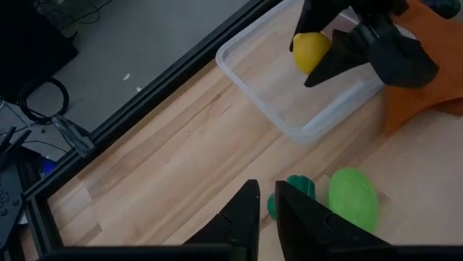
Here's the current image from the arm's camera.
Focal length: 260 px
- fingertip distance (the orange cloth at (460, 50)): 293 mm.
